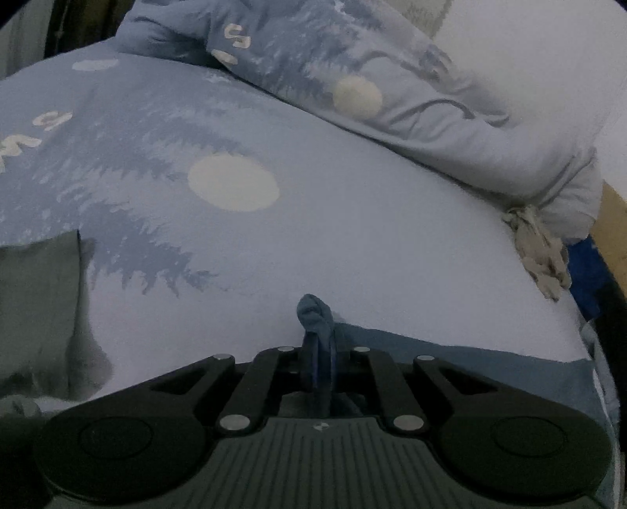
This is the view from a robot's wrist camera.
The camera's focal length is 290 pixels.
The range from the camera to the crumpled beige cloth at column 537, row 251 is 0.477 meters.
Weighing the spot at column 476, row 156 against the spot at column 139, row 312 for camera distance, the nearer is the spot at column 139, row 312.
Along the camera's viewing axis, the pale blue bedsheet at column 353, row 255 is 0.225 meters out.
The camera sees the rumpled duvet at column 372, row 98 at a depth of 0.405 meters.
From the pale blue bedsheet at column 353, row 255 to the spot at column 138, row 79 it is 0.389 meters.
From where the picture was taken, the spot at column 170, row 203 is about 0.178 meters away.
From the viewpoint of this photo, the spot at column 138, row 79 is 0.284 meters away.
Looking through the camera, the spot at column 529, row 230 is about 0.500 meters away.
